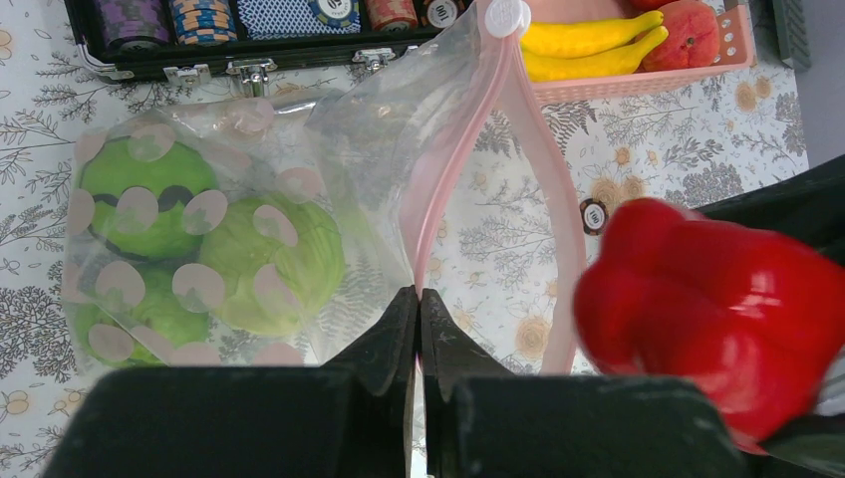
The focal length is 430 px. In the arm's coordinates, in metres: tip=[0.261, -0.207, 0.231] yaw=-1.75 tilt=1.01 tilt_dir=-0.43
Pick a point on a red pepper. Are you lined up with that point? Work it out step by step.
Red pepper: pixel (708, 306)
Spot straight below the gripper: (336, 289)
Offset right in the image: about 0.044 m
Offset up in the image: about 0.000 m
Image right, in the arm's axes = (cos(yaw), sin(yaw)) = (cos(-1.75), sin(-1.75)) = (-0.178, -0.984)
Image up, in the arm's axes = (-sin(yaw), cos(yaw)) = (0.984, -0.178)
Move = offset right * image right + offset up * image up = 0.044 * (-0.178, -0.984) + 0.000 * (0.984, -0.178) = (-0.008, -0.043) m
Goal = tip + move = (0.261, -0.207) + (-0.008, -0.043) = (0.253, -0.250) m
Distance to move = sqrt((-0.008)^2 + (-0.043)^2) = 0.044 m
Lined up (within 0.02 m)? 0.044 >= 0.02, so no
